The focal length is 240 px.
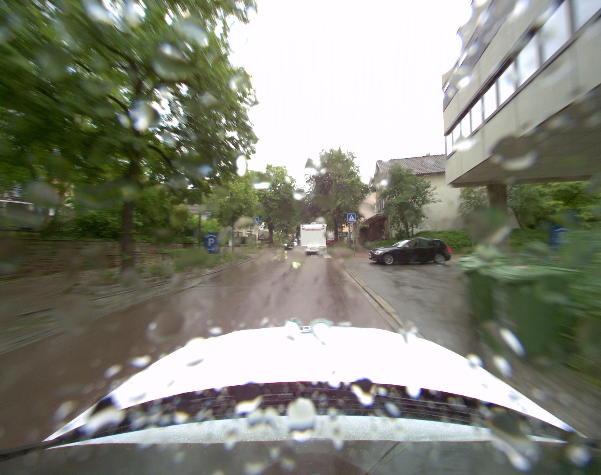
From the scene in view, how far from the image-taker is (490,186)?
1570 cm

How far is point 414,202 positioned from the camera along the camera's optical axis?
907 inches

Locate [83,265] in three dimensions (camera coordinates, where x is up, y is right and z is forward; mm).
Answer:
(-1245, -9895, 11239)

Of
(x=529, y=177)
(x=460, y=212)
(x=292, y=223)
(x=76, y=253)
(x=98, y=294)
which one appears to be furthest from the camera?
(x=292, y=223)

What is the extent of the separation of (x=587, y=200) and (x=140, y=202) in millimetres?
35185

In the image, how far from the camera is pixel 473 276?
376cm

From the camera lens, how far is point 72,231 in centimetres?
1331

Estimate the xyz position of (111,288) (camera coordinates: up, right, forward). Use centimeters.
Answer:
(-143, -542, 705)

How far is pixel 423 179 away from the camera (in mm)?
20898

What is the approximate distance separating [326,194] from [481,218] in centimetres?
1556

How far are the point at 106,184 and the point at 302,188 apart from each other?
2333cm

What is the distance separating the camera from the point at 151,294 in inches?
275

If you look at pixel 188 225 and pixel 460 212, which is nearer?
pixel 188 225

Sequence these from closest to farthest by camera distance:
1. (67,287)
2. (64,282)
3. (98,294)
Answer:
(98,294), (67,287), (64,282)

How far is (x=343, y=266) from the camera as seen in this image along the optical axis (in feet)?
39.9

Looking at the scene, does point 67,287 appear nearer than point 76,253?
Yes

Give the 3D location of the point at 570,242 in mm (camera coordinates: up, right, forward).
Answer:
(-79, 4574, 3959)

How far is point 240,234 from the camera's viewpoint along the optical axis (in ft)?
160

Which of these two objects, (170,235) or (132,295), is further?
(170,235)

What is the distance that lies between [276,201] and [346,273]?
29.0 meters

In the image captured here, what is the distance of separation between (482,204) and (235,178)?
2137 cm

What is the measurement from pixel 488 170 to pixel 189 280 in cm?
1668

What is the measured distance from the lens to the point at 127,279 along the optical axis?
768cm
